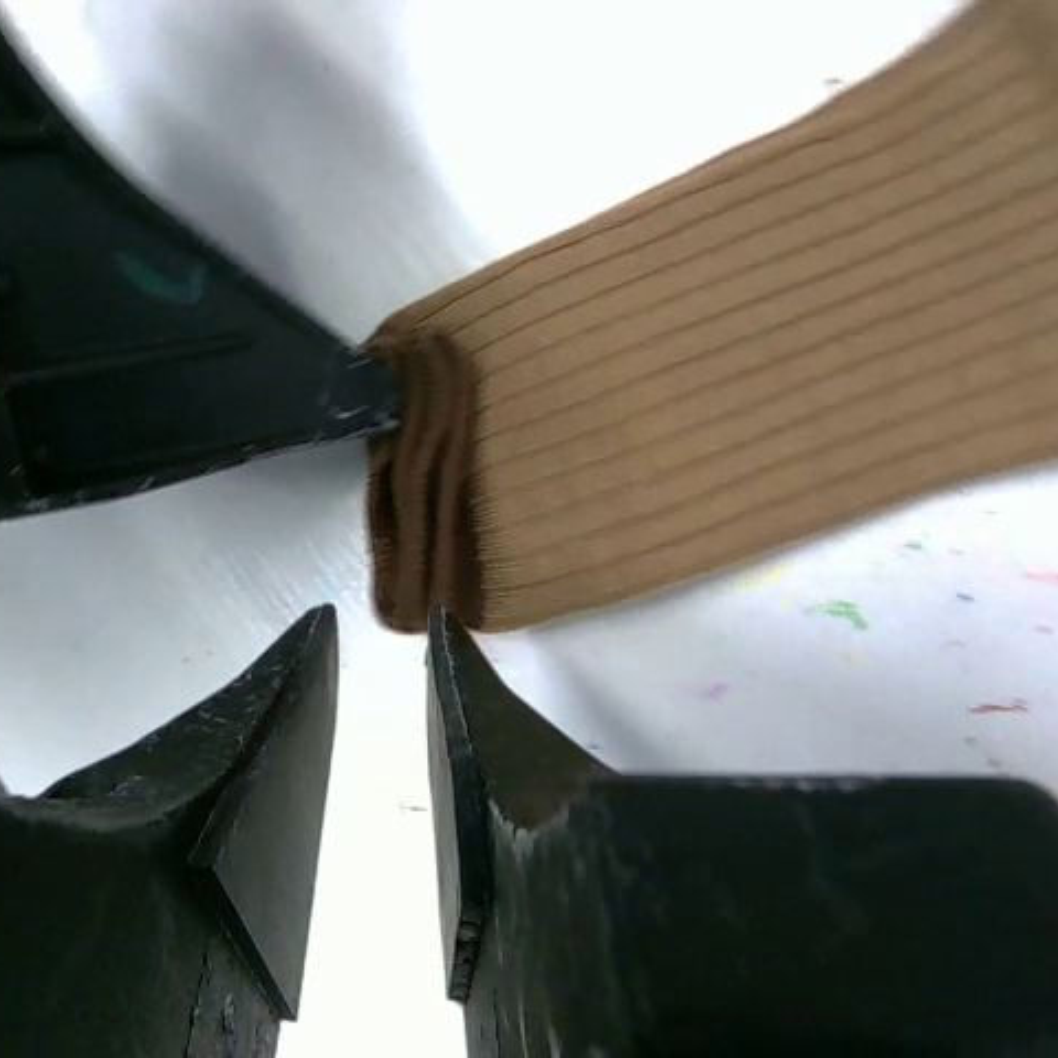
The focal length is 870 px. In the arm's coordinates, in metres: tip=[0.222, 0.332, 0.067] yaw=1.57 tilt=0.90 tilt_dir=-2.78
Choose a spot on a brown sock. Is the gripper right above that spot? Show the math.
Brown sock: at (836, 325)
Where the gripper would land: (480, 596)
Gap right in the picture ≈ 0.071 m
Gap up in the picture ≈ 0.056 m
Picture right, in the arm's axes = (cos(yaw), sin(yaw)) = (cos(1.57), sin(1.57)) = (0.001, 1.000)
Picture up, in the arm's axes = (-sin(yaw), cos(yaw)) = (-1.000, 0.001)
Move = gap right × picture right + gap up × picture up = 0.071 × (0.001, 1.000) + 0.056 × (-1.000, 0.001) = (-0.056, 0.071) m
Goal = tip + move = (0.222, 0.332) + (-0.056, 0.071) = (0.166, 0.403) m
Distance to move = √((-0.056)² + 0.071²) = 0.090 m
Lined up (within 0.02 m)? 0.090 ≥ 0.02, so no
